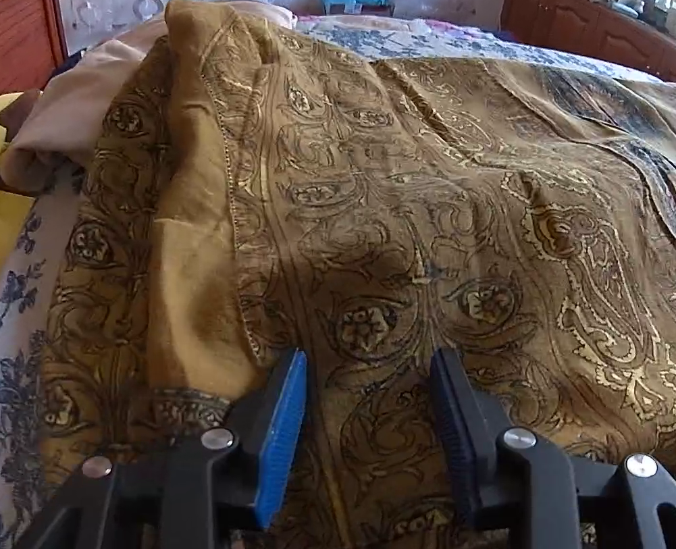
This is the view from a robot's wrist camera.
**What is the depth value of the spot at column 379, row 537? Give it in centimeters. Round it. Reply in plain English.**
Roughly 9 centimetres from the viewpoint.

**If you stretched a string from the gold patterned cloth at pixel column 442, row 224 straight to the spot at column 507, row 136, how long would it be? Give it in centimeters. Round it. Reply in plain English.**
~13 centimetres

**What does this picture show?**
It shows a robotic gripper held over a gold and brown patterned garment laid out on floral bedding.

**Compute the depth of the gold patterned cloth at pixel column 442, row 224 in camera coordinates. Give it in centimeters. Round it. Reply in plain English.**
14 centimetres.

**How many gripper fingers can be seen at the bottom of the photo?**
There are two gripper fingers.

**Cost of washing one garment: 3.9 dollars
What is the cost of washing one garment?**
Washing one garment costs 3.9 dollars.

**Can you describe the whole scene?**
A brownish-gold garment with floral and paisley patterns is spread over a white surface with a dark blue floral print. Pale pinkish fabric lies behind it on the left, and reddish-brown wooden furniture shows at the top corners. The dark jaws of a gripper reach in from the bottom edge.

